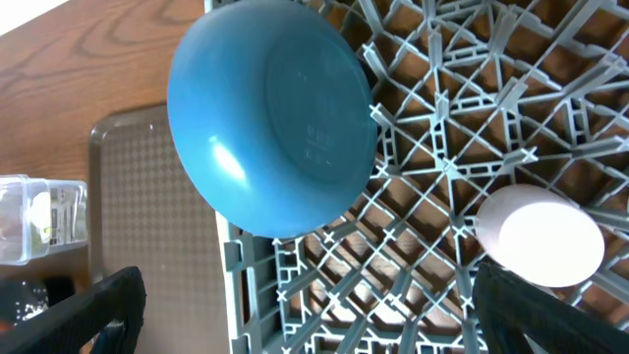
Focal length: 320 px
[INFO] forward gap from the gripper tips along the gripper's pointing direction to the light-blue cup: 4.9in
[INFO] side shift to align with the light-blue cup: 1.0in to the left
